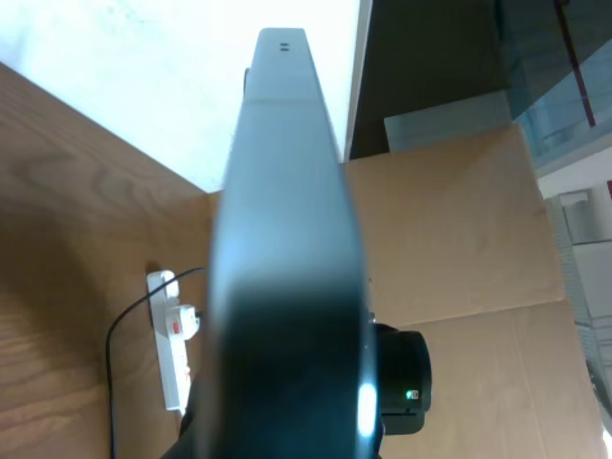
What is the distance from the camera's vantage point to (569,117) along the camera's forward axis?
2.70 m

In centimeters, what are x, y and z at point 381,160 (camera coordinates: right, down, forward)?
(17.8, -16.5, 100.5)

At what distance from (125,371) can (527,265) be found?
2.732 ft

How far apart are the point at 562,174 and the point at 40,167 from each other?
2.19 m

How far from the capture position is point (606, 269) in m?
2.67

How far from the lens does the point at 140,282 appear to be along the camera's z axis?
23.60 inches

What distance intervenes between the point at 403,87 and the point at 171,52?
0.85 meters

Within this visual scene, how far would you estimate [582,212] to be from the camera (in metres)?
2.84

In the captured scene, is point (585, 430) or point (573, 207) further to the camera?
point (573, 207)

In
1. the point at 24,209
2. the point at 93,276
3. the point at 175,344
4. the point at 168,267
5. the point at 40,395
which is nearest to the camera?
the point at 40,395

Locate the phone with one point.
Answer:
[286,230]

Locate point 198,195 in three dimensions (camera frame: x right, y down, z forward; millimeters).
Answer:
(-265, -83, 996)

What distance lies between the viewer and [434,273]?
3.152 feet

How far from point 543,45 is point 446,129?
2.23 meters

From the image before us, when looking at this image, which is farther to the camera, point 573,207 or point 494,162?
point 573,207

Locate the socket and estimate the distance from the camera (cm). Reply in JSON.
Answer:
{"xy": [168, 351], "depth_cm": 60.4}

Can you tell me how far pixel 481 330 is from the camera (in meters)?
0.94

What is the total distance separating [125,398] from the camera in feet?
1.62

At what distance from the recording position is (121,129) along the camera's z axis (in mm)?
593
